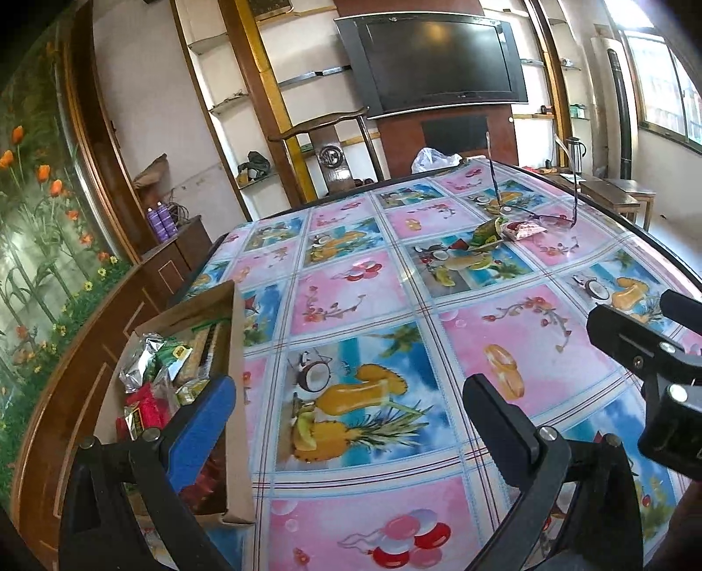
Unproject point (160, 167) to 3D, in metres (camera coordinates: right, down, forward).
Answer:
(-1.206, -0.817, 1.259)

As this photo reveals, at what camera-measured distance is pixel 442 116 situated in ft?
4.556

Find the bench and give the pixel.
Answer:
(608, 195)

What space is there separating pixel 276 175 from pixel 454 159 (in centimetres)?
102.8

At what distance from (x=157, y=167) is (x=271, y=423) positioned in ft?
5.949

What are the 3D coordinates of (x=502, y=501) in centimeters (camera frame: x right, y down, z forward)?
(8.9, 12.0, 10.4)

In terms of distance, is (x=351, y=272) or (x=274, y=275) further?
(x=274, y=275)

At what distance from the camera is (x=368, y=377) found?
212mm

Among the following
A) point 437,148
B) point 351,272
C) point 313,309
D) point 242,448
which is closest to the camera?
point 242,448

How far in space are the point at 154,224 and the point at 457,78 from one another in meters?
2.005

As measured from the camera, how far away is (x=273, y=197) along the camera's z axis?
1512mm

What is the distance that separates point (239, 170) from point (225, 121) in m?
0.343

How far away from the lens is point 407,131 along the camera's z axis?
1440 millimetres

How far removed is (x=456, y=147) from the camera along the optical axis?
4.989 feet

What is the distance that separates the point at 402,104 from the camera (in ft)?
4.134

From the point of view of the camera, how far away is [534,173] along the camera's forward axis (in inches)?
17.39

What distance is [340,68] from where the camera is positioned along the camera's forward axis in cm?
118.4

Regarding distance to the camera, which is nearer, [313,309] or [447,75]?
[313,309]

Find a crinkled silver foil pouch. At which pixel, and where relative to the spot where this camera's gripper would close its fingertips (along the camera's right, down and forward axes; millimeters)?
(138, 365), offset (-248, 47, 107)
